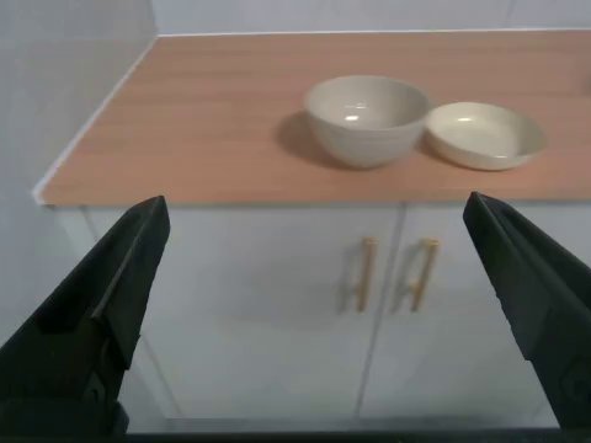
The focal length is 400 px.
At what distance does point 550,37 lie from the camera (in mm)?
721

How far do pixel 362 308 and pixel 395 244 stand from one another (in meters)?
0.113

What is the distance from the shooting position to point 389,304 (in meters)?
0.508

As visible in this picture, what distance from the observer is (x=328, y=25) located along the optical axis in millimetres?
764

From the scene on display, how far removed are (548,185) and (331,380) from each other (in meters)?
0.424

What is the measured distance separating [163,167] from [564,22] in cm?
79.8

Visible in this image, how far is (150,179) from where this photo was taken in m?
0.404

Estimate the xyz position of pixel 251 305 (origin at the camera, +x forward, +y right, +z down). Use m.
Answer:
(0.509, -0.056, 0.108)

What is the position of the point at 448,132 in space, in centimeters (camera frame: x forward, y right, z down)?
(47.3, 18.1, -10.5)

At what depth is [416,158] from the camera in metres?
0.435

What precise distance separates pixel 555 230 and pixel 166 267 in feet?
1.427

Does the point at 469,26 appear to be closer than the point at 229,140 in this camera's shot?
No

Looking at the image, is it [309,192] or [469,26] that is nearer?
[309,192]

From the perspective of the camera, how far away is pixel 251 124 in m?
0.500

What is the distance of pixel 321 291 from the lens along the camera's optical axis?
490 millimetres

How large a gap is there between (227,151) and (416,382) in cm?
47.3

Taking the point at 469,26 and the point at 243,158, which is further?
the point at 469,26

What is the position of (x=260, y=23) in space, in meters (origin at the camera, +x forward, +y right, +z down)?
(0.765, -0.067, -0.378)

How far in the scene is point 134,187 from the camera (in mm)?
396

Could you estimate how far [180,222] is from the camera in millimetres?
416

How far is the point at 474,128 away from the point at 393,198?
0.178 meters
